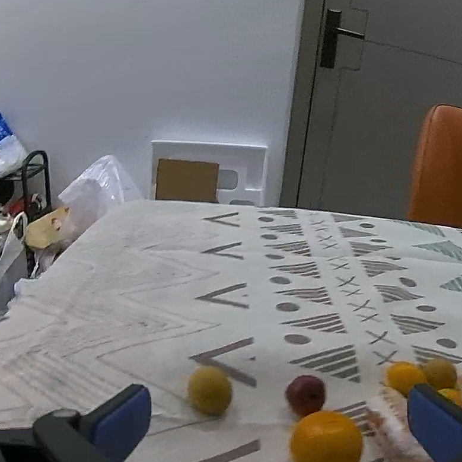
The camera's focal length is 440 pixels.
To tow the orange at column 326, row 444 toward the nearer side edge of the picture, do you pull it left?
no

If the dark red fruit at column 306, row 391 tows the yellow-green fruit at column 207, row 388 behind it, which way is the pair heading in the image, left or right?
right

For a viewer looking at a mirror reflection of this photo, which item sits on the right-hand side, the yellow-green fruit at column 207, row 388 or the orange at column 326, row 444?
the yellow-green fruit

Suppose the planner mirrors the frame horizontally. Which side, right or left, holds the dark red fruit at column 306, row 391?
left

